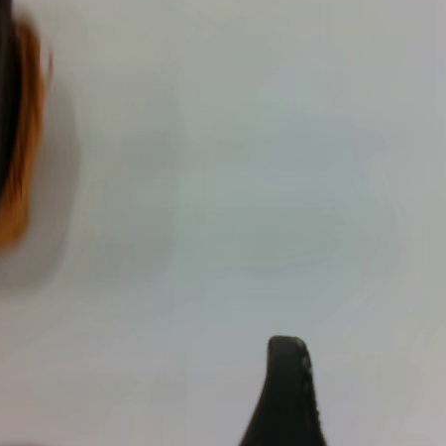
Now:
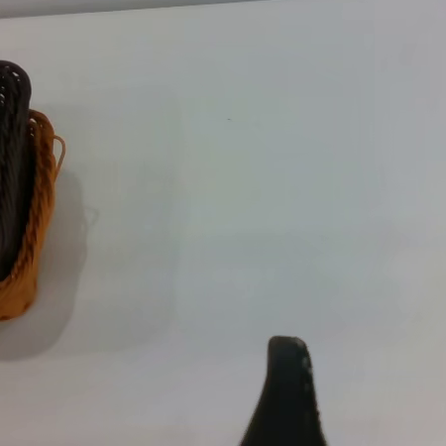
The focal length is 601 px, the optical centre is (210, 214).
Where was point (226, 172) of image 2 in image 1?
[236, 86]
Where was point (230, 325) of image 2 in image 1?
[237, 249]
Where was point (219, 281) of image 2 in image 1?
[226, 204]
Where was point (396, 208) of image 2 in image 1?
[417, 128]
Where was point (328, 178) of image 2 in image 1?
[345, 94]
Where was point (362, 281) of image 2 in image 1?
[375, 207]
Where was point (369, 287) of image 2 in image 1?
[382, 213]
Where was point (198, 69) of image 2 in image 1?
out of view
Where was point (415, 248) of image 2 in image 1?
[434, 172]
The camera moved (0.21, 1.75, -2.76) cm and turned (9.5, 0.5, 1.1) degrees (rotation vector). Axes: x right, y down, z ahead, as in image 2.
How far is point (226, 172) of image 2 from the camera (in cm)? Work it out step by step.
In image 1: (236, 86)
Lens distortion: small
With the camera's turn undone = (236, 86) rotated by (-9.5, -0.5, -1.1) degrees = (229, 187)
Shift in y = 187 - 172 = 15 px
Pixels from centre = 187 - 214 = -27 px
Depth = (focal length × move down - pixels from centre × move ahead) / shift = (601 × 1.75 - (-27) × (-2.76)) / 15 = (1051.75 - 74.52) / 15 = 977.23 / 15 = 65.1 cm
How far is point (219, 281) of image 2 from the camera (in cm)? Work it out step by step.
In image 1: (226, 204)
Lens distortion: small
With the camera's turn undone = (226, 204) rotated by (-9.5, -0.5, -1.1) degrees = (222, 304)
Shift in y = 304 - 281 = 23 px
Pixels from centre = 304 - 214 = 90 px
Depth = (focal length × move down - pixels from centre × move ahead) / shift = (601 × 1.75 - 90 × (-2.76)) / 23 = (1051.75 - (-248.4)) / 23 = 1300.15 / 23 = 56.5 cm
